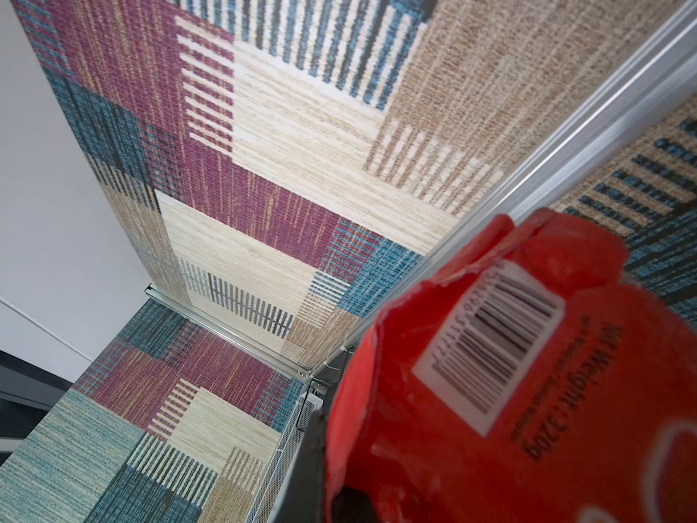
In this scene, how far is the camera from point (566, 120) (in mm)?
209

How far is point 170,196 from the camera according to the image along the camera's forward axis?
47.0 cm

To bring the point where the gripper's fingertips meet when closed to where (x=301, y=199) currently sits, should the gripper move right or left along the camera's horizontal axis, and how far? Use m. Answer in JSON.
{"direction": "left", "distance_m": 0.055}

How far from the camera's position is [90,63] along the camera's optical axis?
325 millimetres

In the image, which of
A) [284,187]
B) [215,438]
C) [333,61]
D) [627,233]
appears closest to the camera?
[333,61]

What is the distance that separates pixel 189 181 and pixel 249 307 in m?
0.353

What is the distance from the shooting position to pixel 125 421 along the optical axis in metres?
0.699

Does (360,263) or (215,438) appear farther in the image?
(215,438)

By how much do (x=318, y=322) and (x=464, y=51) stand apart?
51.6 cm

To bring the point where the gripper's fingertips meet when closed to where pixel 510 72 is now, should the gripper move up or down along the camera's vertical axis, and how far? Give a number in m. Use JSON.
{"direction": "up", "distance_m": 0.183}

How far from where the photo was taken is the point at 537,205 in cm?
24.1

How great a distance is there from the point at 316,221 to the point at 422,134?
0.181m

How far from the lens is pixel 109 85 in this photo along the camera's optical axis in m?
0.340

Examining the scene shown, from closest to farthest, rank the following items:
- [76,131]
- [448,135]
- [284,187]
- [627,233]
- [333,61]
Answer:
1. [333,61]
2. [448,135]
3. [627,233]
4. [284,187]
5. [76,131]

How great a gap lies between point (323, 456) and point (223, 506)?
0.864 metres

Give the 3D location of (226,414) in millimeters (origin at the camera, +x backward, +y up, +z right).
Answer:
(-789, -394, -339)

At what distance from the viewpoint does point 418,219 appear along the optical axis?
36.0 centimetres

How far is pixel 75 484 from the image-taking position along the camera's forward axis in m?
0.616

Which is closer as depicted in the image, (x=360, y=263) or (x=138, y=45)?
(x=138, y=45)

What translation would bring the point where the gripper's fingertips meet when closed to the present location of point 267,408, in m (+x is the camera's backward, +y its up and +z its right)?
(-0.738, -0.346, -0.228)

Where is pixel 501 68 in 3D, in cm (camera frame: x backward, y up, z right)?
(-23.1, 13.7, 11.4)

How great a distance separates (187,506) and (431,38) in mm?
944

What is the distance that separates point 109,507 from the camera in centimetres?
62.1

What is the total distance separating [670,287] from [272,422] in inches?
32.93

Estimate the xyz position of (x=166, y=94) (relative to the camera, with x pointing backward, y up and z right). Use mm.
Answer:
(-327, 183, -215)

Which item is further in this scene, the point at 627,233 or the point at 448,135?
the point at 627,233

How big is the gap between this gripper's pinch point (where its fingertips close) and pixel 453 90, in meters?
0.258
